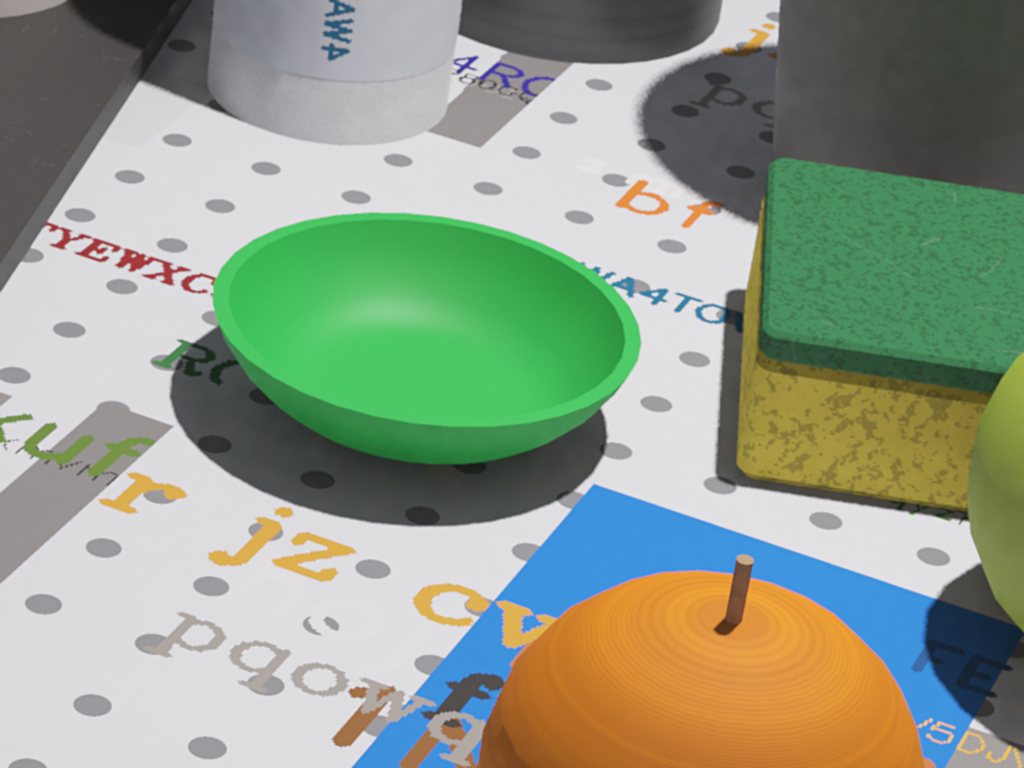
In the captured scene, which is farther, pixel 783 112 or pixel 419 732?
pixel 783 112

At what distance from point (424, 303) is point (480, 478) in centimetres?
5.1

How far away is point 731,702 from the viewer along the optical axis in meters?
0.508

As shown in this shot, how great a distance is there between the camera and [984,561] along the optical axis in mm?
618

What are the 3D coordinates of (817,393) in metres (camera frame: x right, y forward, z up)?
(0.055, 0.661, -0.002)

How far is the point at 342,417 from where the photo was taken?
639mm

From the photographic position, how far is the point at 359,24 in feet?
2.479

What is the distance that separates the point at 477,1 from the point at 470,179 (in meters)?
0.070

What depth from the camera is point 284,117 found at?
30.21 inches

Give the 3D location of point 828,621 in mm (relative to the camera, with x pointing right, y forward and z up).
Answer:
(46, 529, -34)

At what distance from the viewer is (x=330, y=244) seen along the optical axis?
0.695m

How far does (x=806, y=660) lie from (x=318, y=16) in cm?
27.7

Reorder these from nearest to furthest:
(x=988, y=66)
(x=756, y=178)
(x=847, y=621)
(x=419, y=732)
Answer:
(x=419, y=732)
(x=847, y=621)
(x=988, y=66)
(x=756, y=178)

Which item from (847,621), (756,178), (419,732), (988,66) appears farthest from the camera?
(756,178)

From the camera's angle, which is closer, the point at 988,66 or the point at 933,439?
the point at 933,439

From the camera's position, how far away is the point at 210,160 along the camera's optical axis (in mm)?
755

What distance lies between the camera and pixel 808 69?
0.748 meters

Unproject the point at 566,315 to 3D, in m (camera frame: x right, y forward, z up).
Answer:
(0.010, 0.690, 0.013)

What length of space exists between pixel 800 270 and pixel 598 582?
8.0 cm

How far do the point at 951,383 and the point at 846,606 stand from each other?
48 mm

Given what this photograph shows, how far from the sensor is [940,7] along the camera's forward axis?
72.1 centimetres

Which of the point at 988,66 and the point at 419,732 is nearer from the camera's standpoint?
the point at 419,732

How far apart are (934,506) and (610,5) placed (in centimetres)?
18.5
